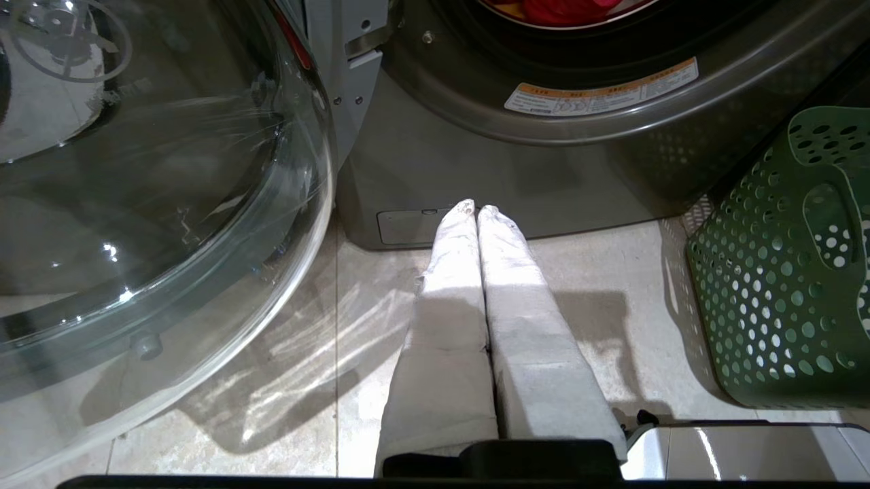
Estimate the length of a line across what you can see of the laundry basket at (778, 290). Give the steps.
Real size: about 37.1 cm
Edges: (778, 136), (778, 407)
Apparent size = 407 - 136 = 271 px
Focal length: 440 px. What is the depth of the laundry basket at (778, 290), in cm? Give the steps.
Distance = focal length * real size / apparent size = 440 * 37.1 / 271 = 60.2 cm
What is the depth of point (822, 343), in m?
0.495
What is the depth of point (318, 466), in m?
0.654
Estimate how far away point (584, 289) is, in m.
0.790
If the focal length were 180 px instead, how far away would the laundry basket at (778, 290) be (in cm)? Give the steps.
Distance = focal length * real size / apparent size = 180 * 37.1 / 271 = 24.6 cm
